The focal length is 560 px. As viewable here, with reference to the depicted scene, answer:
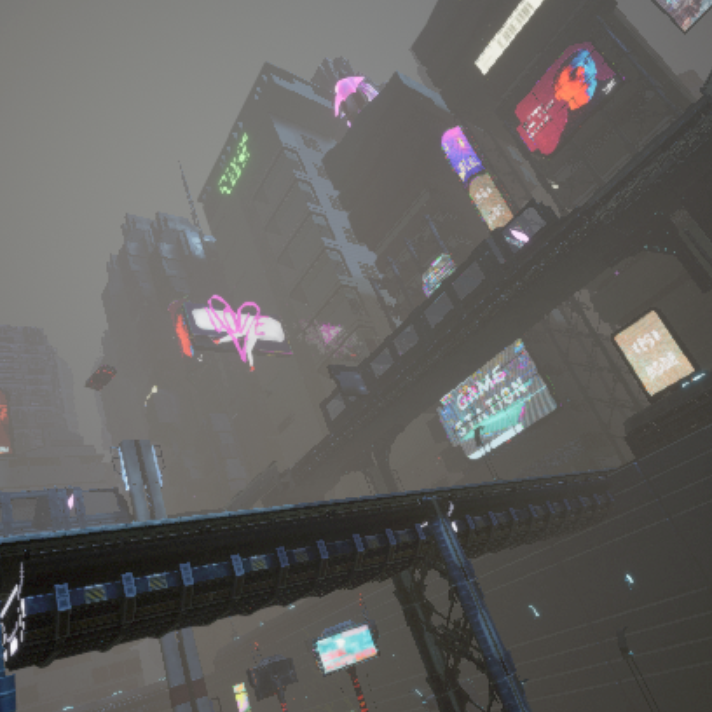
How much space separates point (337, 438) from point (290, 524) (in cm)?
2923

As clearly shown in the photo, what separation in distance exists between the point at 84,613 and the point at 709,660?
83.8 ft

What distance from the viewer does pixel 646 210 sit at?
99.5 ft

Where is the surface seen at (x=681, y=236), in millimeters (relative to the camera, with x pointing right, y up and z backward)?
(15799, 5578, -29093)

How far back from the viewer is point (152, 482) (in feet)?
125

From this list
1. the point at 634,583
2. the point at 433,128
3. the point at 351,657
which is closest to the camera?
the point at 351,657

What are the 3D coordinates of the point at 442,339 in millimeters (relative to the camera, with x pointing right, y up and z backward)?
(5376, 826, -36042)

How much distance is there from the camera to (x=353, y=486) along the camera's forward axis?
2486 inches

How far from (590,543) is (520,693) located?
13.2m

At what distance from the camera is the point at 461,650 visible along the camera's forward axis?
55.6 ft

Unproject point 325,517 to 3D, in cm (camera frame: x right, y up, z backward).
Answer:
(-96, -503, -1670)

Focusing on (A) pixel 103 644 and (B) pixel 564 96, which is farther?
(B) pixel 564 96

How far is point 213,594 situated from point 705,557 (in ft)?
71.8

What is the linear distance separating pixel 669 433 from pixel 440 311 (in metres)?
18.3

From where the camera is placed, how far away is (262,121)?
3288 inches

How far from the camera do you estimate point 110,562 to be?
11315mm

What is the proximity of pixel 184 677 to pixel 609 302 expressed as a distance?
120 ft

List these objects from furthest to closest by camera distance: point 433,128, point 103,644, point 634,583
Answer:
1. point 433,128
2. point 634,583
3. point 103,644

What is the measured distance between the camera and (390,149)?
57.6 metres

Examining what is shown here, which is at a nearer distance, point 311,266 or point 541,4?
point 541,4

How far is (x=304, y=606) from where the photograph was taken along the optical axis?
45.2 metres

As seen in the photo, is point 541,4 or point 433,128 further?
point 433,128

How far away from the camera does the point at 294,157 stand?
80348 millimetres
